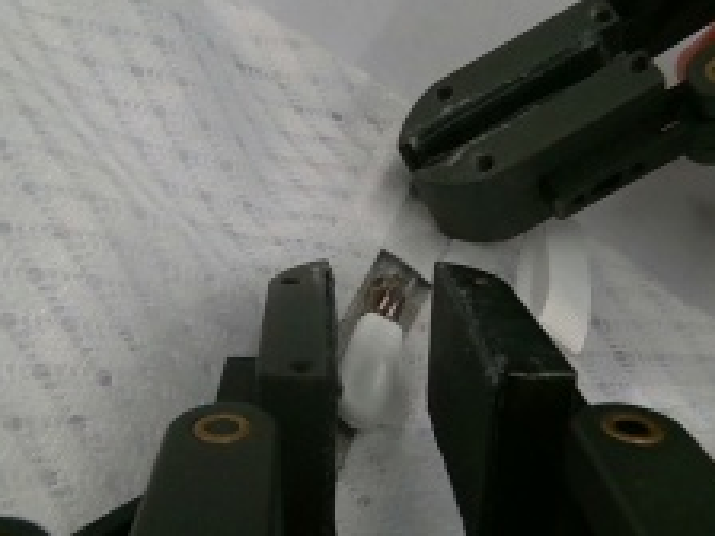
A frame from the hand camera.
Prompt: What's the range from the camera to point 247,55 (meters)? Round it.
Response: Approximately 0.13 m.

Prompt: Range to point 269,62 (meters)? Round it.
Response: Approximately 0.13 m.

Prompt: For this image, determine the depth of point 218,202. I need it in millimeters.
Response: Approximately 115 mm.

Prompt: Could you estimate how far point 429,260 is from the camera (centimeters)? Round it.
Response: Approximately 13 cm.

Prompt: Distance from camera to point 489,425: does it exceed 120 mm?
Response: Nope.

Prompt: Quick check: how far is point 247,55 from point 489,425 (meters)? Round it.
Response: Approximately 0.09 m.

